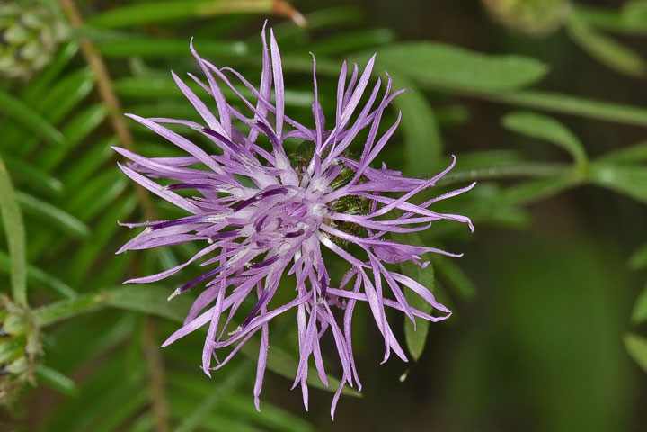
measured distance the narrow green leaf at (168, 311) to the purple floret at (287, 218) - 2.1 cm
the narrow green leaf at (168, 311) measured length - 3.8 cm
true width of the purple floret at (287, 218) - 3.7 cm
